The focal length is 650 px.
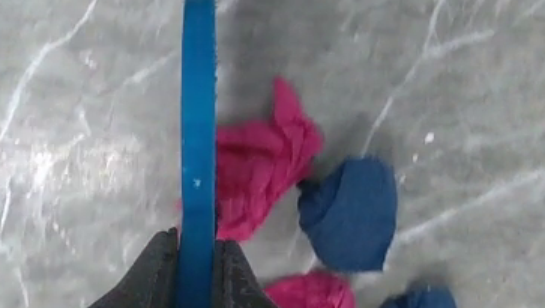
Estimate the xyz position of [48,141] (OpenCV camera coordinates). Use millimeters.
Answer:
(-92, -5, 261)

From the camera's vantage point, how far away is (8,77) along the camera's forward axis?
25.0 cm

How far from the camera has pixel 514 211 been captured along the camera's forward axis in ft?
0.97

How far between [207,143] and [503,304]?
22.7 centimetres

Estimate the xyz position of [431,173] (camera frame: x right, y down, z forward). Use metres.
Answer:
(0.068, 0.009, 0.284)

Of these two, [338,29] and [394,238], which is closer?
[338,29]

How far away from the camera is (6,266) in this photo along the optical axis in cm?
27.8

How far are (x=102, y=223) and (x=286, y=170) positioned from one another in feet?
0.27

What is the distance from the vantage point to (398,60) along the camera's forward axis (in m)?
0.27

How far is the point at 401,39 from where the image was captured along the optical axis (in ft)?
0.86

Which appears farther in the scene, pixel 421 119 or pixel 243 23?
pixel 421 119

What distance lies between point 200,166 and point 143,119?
0.442ft

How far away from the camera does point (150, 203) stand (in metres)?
0.28

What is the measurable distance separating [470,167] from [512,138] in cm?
2.1

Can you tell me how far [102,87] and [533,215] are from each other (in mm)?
196

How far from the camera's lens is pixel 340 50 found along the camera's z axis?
261 millimetres

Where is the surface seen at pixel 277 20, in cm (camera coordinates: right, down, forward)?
(0.1, -5.2, 25.5)

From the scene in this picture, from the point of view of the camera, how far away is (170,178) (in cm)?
27.2

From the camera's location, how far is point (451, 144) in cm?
28.1
